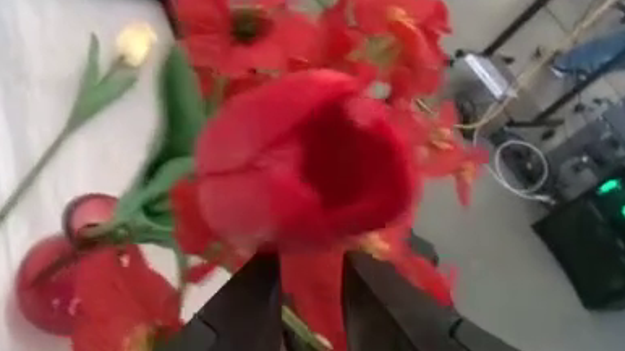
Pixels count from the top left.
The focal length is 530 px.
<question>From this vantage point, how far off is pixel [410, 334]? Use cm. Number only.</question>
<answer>7.0</answer>
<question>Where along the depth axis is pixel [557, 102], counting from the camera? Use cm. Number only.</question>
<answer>292.2</answer>
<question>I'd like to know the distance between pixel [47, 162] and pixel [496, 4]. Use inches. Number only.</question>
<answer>155.8</answer>
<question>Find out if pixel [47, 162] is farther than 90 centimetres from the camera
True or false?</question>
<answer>False.</answer>
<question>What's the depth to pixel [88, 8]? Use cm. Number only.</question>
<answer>52.7</answer>
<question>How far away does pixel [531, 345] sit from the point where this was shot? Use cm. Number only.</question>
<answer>214.0</answer>
